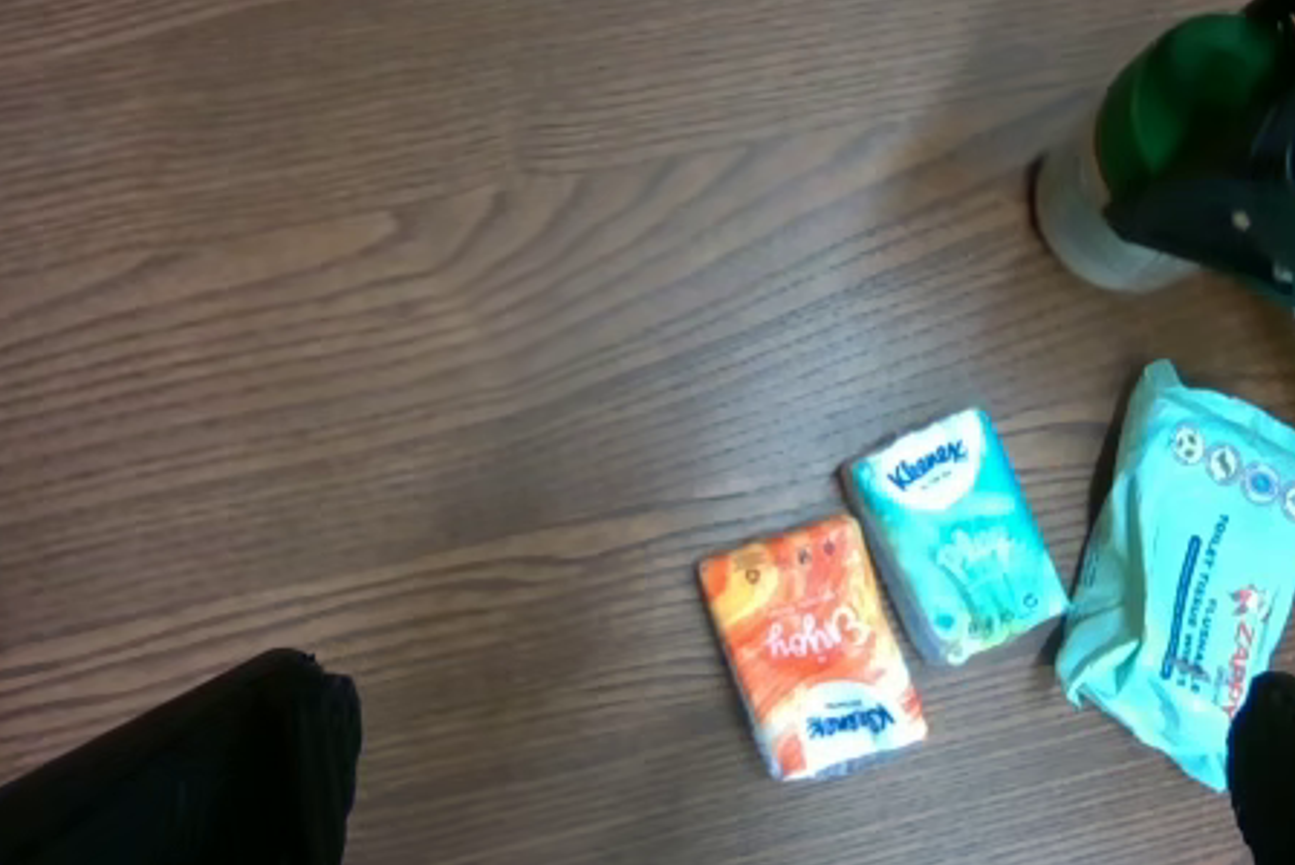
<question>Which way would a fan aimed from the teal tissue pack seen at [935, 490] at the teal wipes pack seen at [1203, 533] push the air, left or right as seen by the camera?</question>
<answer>right</answer>
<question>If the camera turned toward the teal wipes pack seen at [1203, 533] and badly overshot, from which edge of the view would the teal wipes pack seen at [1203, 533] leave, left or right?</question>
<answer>left</answer>
